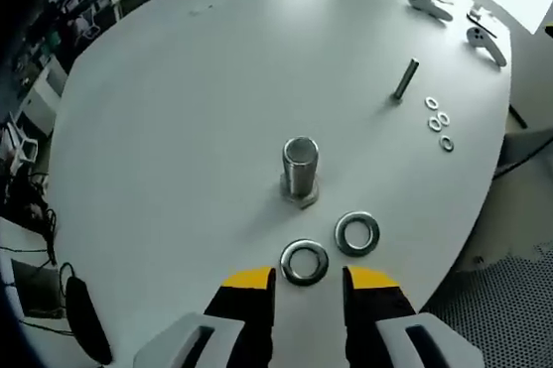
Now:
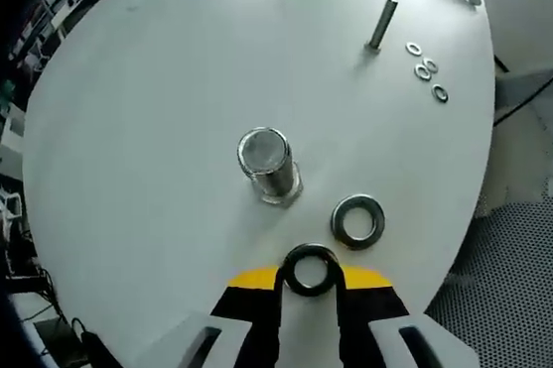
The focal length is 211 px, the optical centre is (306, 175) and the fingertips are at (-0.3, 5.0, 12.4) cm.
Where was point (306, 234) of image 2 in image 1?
[310, 235]
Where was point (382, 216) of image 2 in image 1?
[378, 234]
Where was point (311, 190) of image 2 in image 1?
[323, 200]
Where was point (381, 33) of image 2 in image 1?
[404, 87]
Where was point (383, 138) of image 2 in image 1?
[390, 172]
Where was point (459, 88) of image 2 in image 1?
[465, 141]
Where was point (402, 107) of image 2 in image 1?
[411, 150]
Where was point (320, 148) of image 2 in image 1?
[335, 168]
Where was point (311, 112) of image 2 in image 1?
[335, 140]
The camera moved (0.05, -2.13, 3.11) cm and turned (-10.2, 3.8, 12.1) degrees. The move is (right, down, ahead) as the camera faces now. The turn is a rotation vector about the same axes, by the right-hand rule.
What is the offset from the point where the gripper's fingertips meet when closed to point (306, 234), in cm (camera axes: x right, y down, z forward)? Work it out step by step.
In image 1: (310, 235)
Lens distortion: small
With the camera's turn undone = (310, 235) rotated by (10.2, -3.8, -12.1) degrees = (304, 196)
Shift in y = 196 - 234 = -38 px
Pixels from centre = 196 - 175 = 21 px
Depth = (focal length * move down - pixels from centre * move ahead) / shift = (211 * (-2.13) - 21 * 3.11) / (-38) = (-449.43 - 65.31) / (-38) = -514.74 / (-38) = 13.5 cm
Right of the camera = (x - centre x) * depth / focal length = (306 - 306) * 13.5 / 211 = 0.0 cm
Down from the camera = (y - centre y) * depth / focal length = (234 - 175) * 13.5 / 211 = 3.8 cm
From the fingertips = (right, down, depth) - fingertips = (0.0, 3.8, 13.5) - (-0.3, 5.0, 12.4) = (0.3, -1.2, 1.1) cm
Would closing now pinch that exact spot? maybe
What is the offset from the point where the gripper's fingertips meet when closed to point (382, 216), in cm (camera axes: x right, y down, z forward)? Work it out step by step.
In image 1: (378, 234)
Lens distortion: small
With the camera's turn undone = (378, 234) rotated by (10.2, -3.8, -12.1) degrees = (367, 180)
Shift in y = 180 - 216 = -36 px
Pixels from centre = 180 - 175 = 5 px
Depth = (focal length * move down - pixels from centre * move ahead) / shift = (211 * (-2.13) - 5 * 3.11) / (-36) = (-449.43 - 15.55) / (-36) = -464.98 / (-36) = 12.9 cm
Right of the camera ≈ 4.9 cm
Down from the camera ≈ 2.7 cm
From the fingertips = (right, down, depth) - fingertips = (4.9, 2.7, 12.9) - (-0.3, 5.0, 12.4) = (5.2, -2.3, 0.5) cm
Would closing now pinch that exact spot? no
